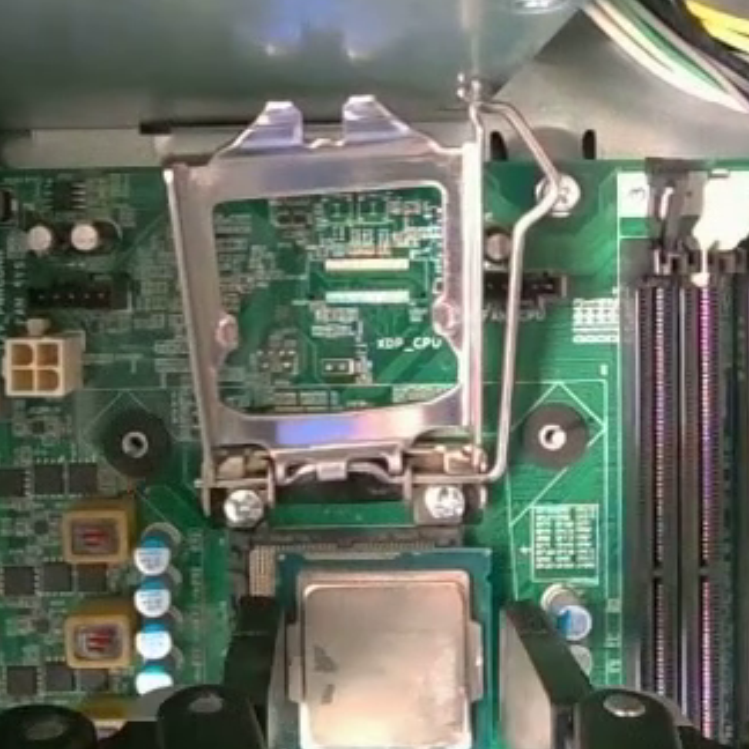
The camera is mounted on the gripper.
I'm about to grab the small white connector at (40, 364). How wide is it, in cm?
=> 1.3 centimetres
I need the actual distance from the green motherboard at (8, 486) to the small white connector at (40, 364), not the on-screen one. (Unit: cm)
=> 2.7 centimetres
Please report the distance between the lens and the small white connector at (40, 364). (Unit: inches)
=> 5.9 inches
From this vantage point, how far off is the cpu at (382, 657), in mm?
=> 157 millimetres
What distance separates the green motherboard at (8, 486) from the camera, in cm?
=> 16.2 centimetres
